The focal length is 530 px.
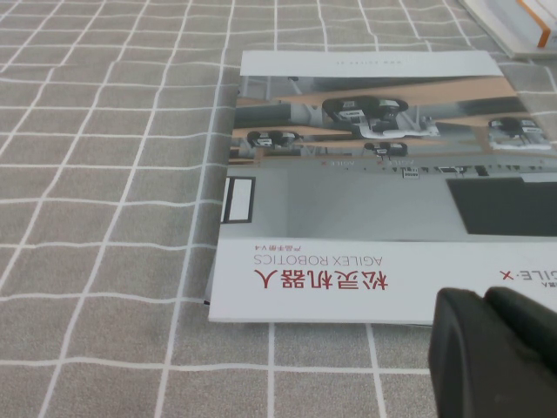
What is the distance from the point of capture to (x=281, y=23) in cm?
54.5

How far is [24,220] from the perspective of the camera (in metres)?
0.33

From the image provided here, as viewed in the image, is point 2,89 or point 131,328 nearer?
point 131,328

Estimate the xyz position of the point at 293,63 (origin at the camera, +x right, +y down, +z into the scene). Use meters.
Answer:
(0.011, -0.126, 0.442)

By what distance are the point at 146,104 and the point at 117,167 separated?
3.32 inches

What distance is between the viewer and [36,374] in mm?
247

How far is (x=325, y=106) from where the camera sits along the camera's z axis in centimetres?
38.7

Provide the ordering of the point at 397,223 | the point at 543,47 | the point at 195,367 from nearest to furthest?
the point at 195,367, the point at 397,223, the point at 543,47

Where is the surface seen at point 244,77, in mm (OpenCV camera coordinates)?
(-29, -108, 421)

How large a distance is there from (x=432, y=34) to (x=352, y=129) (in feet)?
0.70

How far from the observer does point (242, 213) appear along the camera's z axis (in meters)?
0.30

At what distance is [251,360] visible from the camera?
0.25m

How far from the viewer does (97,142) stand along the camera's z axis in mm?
391

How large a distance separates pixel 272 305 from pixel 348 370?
45 mm

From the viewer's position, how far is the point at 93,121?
0.41m

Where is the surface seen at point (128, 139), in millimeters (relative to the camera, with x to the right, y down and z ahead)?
(-112, -55, 391)

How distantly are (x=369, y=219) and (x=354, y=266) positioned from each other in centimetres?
3.7

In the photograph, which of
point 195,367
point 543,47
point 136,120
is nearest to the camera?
point 195,367

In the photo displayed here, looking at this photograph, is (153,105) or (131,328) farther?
(153,105)

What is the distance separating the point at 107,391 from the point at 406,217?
17.5 centimetres

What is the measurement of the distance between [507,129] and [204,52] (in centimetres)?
28.0

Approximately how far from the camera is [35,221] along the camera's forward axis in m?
0.33
